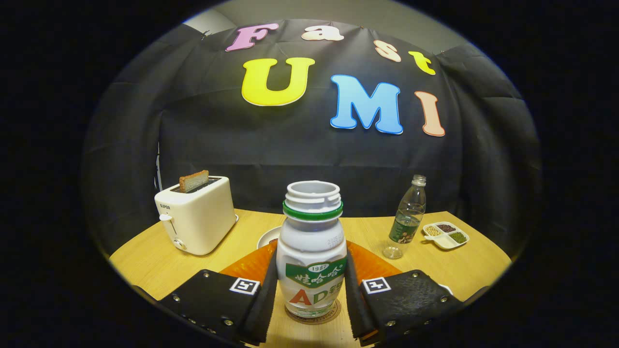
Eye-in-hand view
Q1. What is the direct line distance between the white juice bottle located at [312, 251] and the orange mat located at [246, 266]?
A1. 5.0 cm

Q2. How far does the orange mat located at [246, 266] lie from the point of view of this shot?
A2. 8.9 cm

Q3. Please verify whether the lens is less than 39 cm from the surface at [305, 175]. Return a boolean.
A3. false

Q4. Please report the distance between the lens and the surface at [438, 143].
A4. 61.0 cm

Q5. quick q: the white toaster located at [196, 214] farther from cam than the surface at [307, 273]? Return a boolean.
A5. true

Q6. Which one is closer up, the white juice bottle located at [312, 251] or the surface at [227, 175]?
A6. the white juice bottle located at [312, 251]

